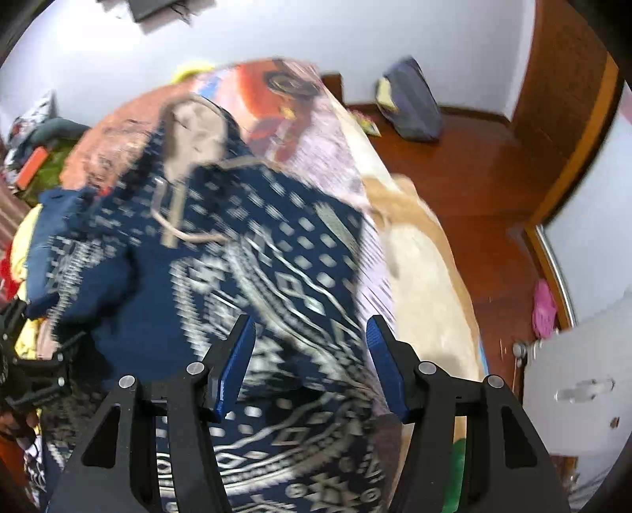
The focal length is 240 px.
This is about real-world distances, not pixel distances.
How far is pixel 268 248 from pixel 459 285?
0.666 feet

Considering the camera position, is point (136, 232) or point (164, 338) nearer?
point (164, 338)

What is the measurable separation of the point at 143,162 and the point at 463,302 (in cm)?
45.9

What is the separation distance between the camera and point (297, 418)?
0.144m

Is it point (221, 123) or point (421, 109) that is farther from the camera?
point (421, 109)

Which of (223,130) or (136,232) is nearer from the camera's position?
(136,232)

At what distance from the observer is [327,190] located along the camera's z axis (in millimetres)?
274

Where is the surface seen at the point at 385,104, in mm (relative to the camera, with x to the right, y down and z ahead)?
(393, -803, 1022)

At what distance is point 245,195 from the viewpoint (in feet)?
0.818

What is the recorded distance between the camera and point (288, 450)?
0.435 feet

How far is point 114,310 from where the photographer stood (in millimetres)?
204

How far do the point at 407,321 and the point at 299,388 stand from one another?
0.327ft

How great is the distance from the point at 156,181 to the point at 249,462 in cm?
35.2

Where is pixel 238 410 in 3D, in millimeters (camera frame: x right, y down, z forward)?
(-53, 114, 154)

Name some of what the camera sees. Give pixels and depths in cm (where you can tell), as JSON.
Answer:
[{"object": "wooden floor", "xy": [474, 178], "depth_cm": 95.6}, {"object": "grey bag", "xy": [411, 103], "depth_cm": 97.4}, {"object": "hoodie", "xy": [277, 257], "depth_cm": 19.8}, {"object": "white door", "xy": [573, 375]}]

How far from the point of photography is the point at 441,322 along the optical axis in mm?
189

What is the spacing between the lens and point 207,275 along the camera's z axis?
0.210m

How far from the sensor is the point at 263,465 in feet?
0.422
